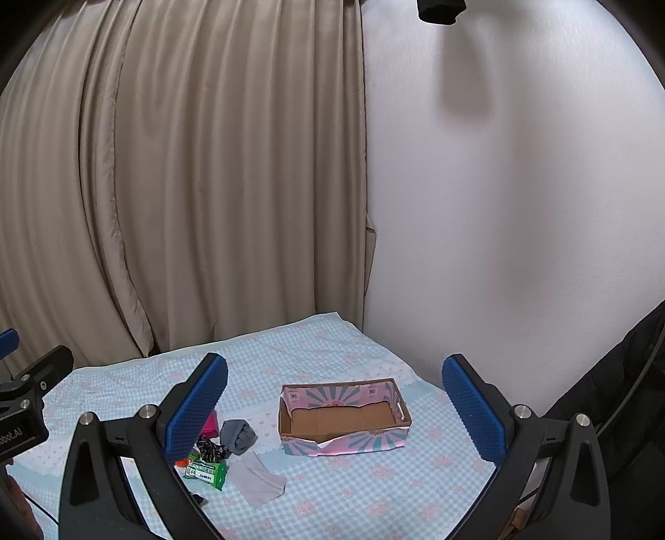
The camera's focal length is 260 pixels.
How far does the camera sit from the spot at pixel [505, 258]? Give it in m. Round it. 0.62 m
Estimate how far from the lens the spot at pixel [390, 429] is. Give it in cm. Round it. 51 cm
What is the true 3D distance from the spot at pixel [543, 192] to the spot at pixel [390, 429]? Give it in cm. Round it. 72 cm
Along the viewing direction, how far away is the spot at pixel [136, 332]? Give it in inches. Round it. 31 in
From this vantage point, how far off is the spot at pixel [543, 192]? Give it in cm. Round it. 47 cm
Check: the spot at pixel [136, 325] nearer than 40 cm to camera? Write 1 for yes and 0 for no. 0
